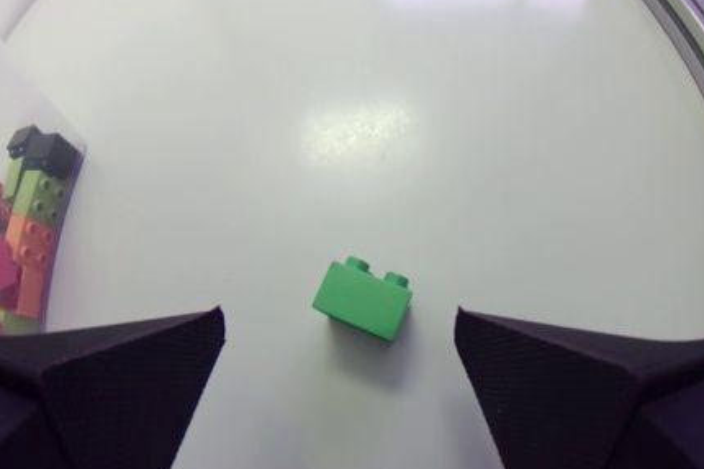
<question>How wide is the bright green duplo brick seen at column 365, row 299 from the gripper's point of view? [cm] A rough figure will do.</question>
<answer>2 cm</answer>
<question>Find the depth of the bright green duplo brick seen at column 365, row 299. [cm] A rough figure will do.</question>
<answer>13 cm</answer>
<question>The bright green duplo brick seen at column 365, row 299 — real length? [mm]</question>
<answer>32 mm</answer>
